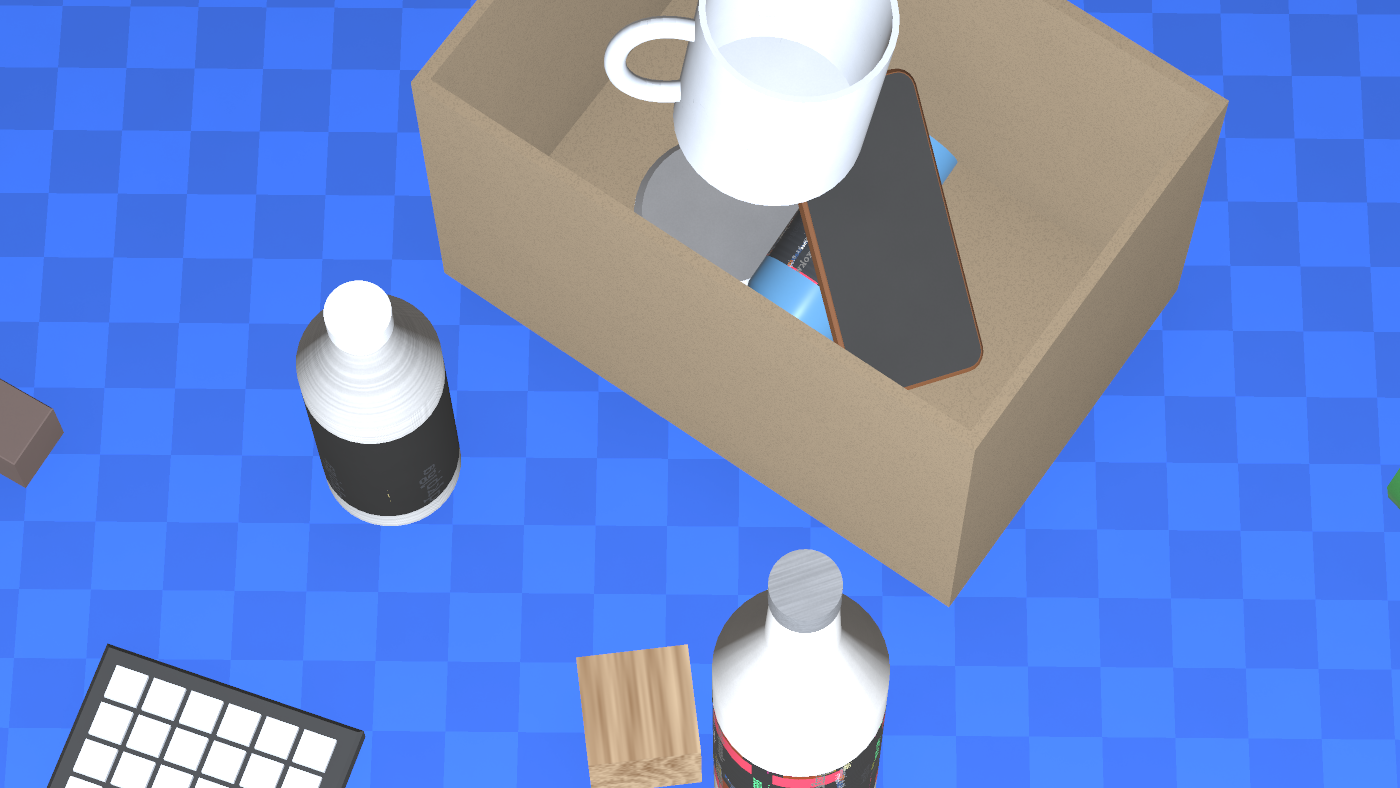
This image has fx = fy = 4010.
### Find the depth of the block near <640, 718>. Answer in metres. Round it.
1.8 m, roughly.

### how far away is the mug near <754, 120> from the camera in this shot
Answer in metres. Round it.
1.7 m, roughly.

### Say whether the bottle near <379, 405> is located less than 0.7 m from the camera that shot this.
no

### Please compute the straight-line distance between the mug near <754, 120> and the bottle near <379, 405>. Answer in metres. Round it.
0.2 m

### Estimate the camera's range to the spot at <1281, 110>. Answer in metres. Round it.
Its depth is about 2.0 m.

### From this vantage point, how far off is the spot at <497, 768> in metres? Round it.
Estimated at 1.9 m.

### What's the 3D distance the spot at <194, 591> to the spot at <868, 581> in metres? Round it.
Around 0.3 m.

